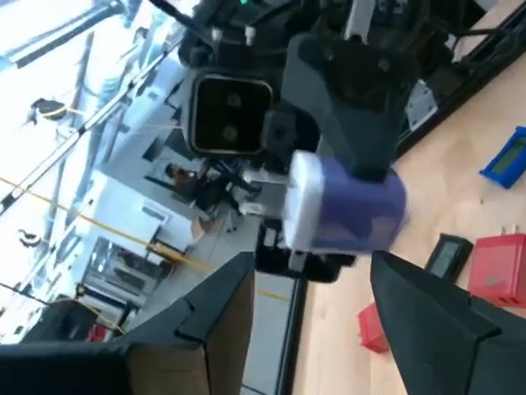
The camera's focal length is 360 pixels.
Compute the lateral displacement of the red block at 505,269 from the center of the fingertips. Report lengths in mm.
176 millimetres to the right
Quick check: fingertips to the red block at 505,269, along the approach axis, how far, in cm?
15.6 centimetres
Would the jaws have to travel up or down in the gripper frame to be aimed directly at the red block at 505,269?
down
